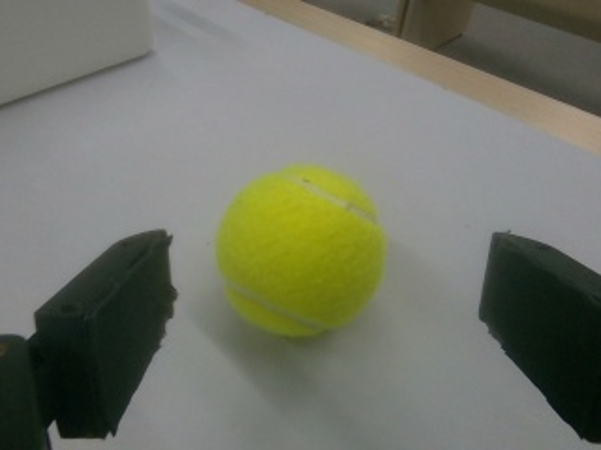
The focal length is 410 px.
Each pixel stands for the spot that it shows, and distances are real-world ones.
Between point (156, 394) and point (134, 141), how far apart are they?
0.166m

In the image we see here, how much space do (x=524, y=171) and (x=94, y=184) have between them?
0.869 feet

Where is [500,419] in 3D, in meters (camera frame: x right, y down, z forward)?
(0.079, 0.077, 0.162)

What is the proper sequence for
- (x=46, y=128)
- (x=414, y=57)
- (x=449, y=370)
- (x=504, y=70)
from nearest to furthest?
(x=449, y=370) → (x=46, y=128) → (x=414, y=57) → (x=504, y=70)

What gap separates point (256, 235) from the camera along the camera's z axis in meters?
0.141

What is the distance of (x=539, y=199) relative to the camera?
0.812 feet

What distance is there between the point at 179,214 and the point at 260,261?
98mm

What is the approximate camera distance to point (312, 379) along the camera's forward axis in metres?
0.168

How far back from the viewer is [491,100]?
35.8 centimetres

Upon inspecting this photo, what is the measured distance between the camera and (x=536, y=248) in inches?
3.45

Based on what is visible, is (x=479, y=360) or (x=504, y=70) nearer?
(x=479, y=360)

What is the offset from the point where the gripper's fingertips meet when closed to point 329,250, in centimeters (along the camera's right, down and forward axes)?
(0.4, 0.2, 2.6)

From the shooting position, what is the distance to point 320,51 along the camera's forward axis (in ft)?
1.174

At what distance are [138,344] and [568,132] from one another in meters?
0.361

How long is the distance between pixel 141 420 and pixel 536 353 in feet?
0.450

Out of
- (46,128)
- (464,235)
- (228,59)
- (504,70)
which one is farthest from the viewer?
(504,70)

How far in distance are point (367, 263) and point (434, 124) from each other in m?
0.185

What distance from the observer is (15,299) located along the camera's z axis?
18.2 centimetres

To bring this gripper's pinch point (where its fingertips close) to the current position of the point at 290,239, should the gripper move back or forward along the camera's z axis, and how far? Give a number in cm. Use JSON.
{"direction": "forward", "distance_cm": 2.6}

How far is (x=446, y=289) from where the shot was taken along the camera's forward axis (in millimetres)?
201

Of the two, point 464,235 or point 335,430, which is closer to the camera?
point 335,430

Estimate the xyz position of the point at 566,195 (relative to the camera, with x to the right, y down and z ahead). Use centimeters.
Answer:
(16.1, -1.8, 25.2)

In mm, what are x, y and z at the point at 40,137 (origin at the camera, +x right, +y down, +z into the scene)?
(-168, -56, 257)

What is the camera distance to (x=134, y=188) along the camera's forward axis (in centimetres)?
23.3

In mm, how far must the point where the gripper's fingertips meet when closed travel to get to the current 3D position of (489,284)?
42

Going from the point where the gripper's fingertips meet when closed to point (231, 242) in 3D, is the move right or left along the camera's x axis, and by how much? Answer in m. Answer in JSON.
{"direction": "left", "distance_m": 0.030}

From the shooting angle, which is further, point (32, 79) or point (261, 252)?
point (32, 79)
